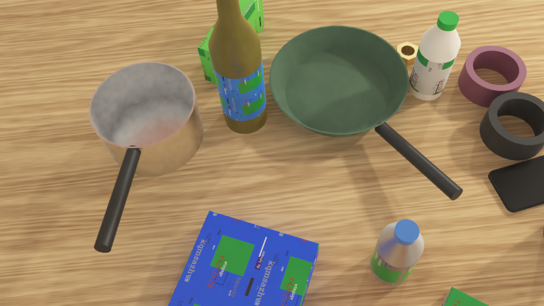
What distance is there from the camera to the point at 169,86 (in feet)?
2.926

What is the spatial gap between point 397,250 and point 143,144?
0.467 m

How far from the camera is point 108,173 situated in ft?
2.788

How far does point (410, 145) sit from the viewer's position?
78.6 cm

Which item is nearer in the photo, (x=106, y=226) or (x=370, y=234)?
(x=106, y=226)

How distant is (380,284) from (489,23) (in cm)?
56.9

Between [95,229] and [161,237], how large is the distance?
0.353 ft

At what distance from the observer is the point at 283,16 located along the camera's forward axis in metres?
1.015

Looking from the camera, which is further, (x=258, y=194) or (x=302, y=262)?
(x=258, y=194)

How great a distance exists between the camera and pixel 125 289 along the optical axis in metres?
0.747

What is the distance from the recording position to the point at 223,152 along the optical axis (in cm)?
86.0

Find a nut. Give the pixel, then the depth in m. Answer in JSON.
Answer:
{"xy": [409, 50], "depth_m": 0.943}

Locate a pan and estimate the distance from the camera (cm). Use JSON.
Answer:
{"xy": [348, 89], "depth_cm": 91.0}

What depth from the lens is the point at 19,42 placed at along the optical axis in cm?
101.4

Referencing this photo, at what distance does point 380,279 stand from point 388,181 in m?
0.166

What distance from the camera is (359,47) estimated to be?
941 mm

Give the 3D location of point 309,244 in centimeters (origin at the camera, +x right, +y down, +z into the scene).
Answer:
(5.3, 13.0, 72.2)

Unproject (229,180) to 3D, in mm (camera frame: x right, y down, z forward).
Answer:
(-69, 44, 832)

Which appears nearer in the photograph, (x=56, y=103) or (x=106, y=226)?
(x=106, y=226)
